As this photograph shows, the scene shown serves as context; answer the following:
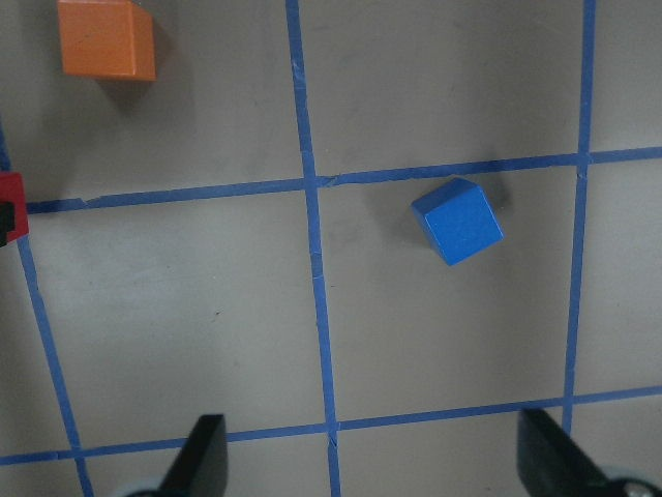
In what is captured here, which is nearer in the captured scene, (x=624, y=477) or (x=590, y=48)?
(x=590, y=48)

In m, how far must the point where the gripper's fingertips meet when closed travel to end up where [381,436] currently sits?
0.342

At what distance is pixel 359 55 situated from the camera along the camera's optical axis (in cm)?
38.2

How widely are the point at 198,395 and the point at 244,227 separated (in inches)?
6.62

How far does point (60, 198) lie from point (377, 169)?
0.864ft

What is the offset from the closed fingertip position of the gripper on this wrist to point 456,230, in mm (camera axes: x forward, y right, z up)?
(211, 84, 72)

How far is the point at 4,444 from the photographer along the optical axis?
453mm

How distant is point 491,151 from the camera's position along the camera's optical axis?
1.338ft

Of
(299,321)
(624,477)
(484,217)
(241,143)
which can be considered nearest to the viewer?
(484,217)

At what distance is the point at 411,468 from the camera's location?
1.599 feet

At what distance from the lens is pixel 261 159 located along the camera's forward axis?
39.8 cm

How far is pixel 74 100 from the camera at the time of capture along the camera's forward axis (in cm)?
37.8

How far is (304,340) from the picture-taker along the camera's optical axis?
443 mm

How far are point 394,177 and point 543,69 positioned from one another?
14.8 centimetres

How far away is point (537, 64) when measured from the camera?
392 millimetres

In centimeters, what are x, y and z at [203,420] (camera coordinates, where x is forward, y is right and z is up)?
(14.1, -3.8, -5.0)

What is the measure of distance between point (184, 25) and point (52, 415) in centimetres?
36.8

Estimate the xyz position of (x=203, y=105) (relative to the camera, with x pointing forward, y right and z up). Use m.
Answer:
(0.384, -0.104, 0.115)

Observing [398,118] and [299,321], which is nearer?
[398,118]

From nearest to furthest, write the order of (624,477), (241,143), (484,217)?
(484,217)
(241,143)
(624,477)

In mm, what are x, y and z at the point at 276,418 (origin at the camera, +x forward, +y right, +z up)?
(463, -54, -164)

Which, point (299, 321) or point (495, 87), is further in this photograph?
point (299, 321)

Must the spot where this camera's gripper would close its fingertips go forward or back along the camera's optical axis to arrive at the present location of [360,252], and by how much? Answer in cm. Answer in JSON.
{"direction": "forward", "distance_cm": 26.4}

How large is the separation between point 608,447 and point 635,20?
0.408 meters

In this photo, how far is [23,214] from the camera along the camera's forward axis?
361 mm

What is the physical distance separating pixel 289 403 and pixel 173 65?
0.313m

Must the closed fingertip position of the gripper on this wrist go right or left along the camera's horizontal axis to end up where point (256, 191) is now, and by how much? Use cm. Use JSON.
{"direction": "left", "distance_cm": 7.7}
